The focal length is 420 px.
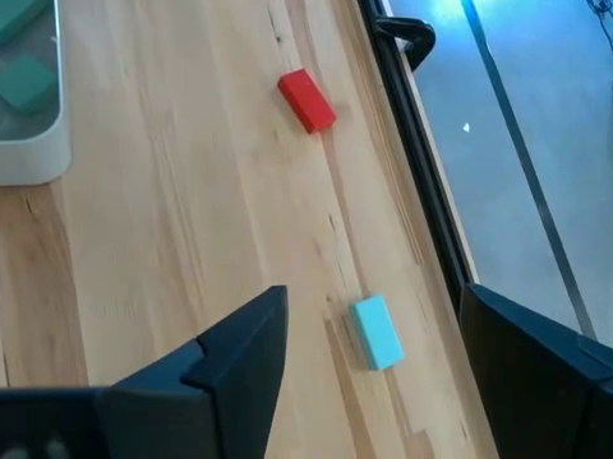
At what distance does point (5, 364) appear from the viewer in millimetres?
284

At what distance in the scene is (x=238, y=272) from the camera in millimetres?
350

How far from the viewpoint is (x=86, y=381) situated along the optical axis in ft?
0.968

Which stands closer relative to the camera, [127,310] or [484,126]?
[127,310]

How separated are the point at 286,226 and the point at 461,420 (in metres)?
0.246

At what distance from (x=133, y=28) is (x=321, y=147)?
7.78 inches

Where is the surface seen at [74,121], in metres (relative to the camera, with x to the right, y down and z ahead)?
(-0.182, -0.085, 0.341)

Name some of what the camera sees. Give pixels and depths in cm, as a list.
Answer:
- light blue block (373, 333): 35.9 cm
- red block (305, 101): 40.4 cm

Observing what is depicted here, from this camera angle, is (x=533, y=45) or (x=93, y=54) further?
(x=533, y=45)

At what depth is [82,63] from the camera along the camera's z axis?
14.04 inches

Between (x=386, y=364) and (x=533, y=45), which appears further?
(x=533, y=45)

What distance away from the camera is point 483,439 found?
38.2 cm

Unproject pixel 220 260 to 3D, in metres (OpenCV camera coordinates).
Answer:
(-0.070, 0.026, 0.348)

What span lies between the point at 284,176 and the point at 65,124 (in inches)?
6.88

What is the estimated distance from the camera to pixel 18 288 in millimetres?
298

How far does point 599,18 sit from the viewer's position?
237.8 cm

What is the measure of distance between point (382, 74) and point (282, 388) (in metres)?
0.346

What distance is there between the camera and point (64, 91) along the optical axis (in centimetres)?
26.9
